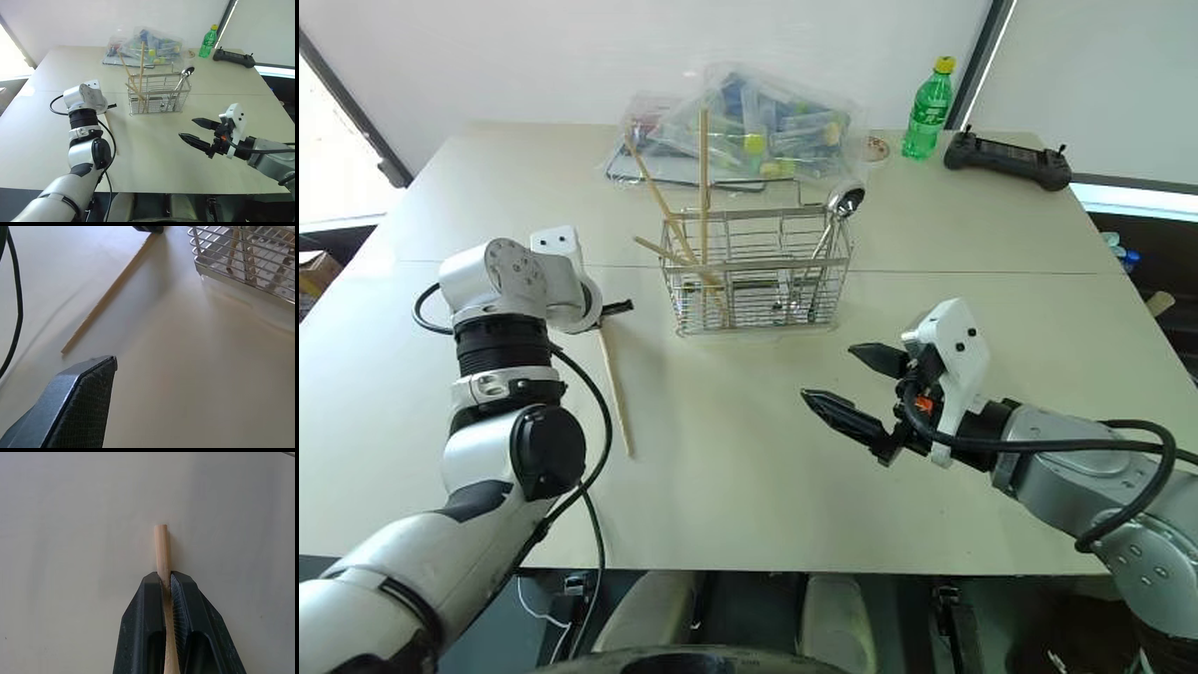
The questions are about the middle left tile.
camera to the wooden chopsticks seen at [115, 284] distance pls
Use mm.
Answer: 365
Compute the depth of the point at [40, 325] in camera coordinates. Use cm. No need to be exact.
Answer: 36
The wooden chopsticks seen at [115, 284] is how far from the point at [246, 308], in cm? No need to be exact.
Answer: 16
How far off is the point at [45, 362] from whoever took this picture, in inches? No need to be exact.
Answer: 13
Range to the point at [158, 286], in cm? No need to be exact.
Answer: 34
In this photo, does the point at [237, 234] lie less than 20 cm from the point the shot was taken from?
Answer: no
